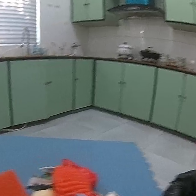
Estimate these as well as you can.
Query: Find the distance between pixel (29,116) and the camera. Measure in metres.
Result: Estimated at 1.88 meters.
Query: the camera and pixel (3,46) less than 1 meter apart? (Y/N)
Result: N
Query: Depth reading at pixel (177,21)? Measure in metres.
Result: That's 1.95 meters.
